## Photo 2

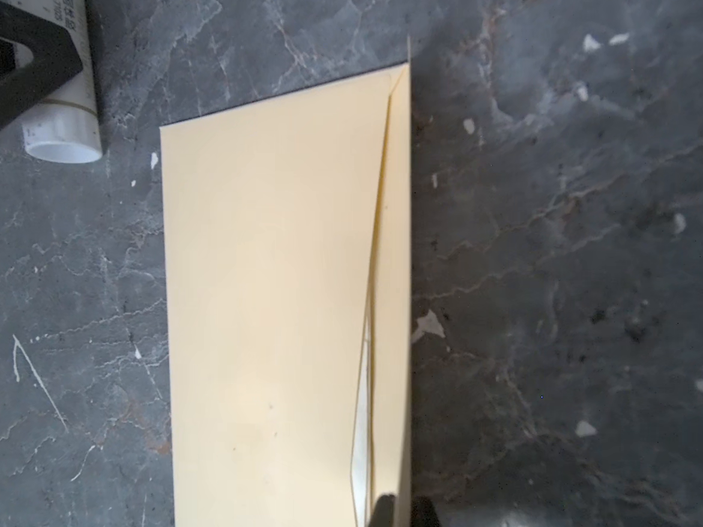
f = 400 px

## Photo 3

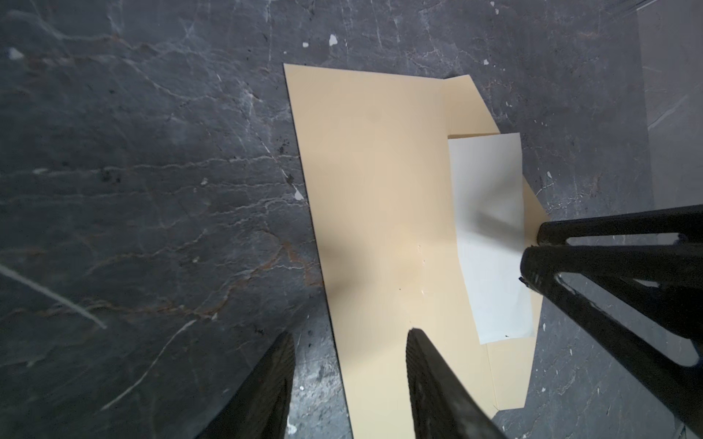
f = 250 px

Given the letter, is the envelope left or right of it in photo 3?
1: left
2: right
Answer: 1
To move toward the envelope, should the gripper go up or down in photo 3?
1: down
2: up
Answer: 2
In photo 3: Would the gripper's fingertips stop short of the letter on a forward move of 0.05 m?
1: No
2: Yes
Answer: 2
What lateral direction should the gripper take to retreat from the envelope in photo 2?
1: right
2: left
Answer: 1
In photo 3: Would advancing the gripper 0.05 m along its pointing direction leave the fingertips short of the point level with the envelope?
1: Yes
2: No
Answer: 1
